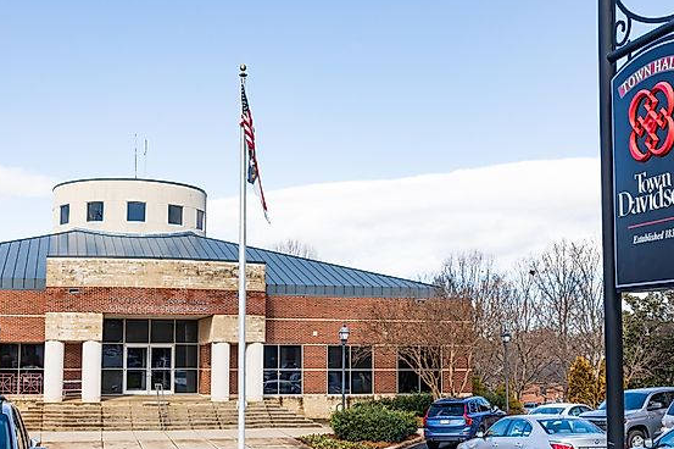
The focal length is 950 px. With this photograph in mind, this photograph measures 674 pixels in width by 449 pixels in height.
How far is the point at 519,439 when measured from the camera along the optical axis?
16790 millimetres

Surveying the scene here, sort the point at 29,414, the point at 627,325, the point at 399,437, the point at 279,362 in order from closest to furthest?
the point at 399,437 < the point at 29,414 < the point at 279,362 < the point at 627,325

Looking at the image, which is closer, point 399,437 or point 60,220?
point 399,437

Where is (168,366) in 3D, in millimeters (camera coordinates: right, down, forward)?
(-7970, 6727, 44430)

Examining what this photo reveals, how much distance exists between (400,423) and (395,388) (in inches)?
580

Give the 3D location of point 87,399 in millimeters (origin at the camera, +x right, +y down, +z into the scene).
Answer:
(-10449, 7310, 38990)

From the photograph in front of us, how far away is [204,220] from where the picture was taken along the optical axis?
171ft

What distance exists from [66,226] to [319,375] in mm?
16232

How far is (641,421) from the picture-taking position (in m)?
26.4

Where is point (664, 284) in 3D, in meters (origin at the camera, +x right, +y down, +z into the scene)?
(2.61, 0.48, 7.68)

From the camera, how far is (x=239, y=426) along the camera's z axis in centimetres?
2252

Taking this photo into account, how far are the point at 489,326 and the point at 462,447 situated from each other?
1253 inches

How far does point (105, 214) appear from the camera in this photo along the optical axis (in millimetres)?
48755

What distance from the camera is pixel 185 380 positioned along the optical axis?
4453 cm

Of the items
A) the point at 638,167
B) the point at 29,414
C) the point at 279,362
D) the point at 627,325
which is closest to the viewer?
the point at 638,167

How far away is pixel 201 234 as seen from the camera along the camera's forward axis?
168 ft

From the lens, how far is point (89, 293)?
129ft

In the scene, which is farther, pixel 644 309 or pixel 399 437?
pixel 644 309

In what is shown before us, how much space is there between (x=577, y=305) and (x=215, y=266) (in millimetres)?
27300

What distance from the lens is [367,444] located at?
29.4 metres

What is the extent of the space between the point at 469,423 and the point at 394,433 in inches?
102

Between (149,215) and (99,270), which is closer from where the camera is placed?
(99,270)

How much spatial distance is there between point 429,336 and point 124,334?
14137mm
